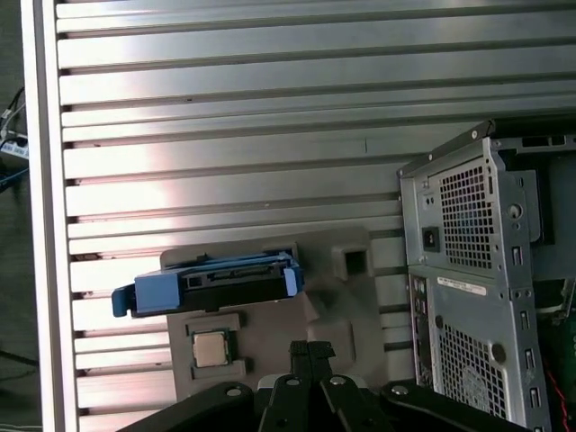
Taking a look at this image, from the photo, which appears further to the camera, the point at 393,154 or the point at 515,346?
the point at 393,154

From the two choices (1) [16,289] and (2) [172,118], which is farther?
(1) [16,289]

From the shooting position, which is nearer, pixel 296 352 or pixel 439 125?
pixel 296 352

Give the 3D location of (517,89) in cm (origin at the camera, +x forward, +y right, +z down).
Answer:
(39.2, 25.7, -14.5)

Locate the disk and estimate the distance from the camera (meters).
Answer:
(216, 283), 0.221 meters

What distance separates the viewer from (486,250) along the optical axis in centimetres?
25.0

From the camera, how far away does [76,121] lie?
381 millimetres

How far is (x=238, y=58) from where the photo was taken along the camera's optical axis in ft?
1.270

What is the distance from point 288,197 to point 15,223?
3.986ft

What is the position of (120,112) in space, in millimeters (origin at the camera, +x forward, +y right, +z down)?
(383, -179, -116)

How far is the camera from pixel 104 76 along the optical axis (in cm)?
38.3

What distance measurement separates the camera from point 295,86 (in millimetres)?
387

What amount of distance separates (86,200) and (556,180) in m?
0.413

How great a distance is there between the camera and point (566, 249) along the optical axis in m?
0.223

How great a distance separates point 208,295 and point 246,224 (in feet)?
0.540

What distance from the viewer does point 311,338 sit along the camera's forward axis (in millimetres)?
360

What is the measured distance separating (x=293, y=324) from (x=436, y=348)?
0.137 metres

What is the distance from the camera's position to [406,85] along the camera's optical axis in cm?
39.0
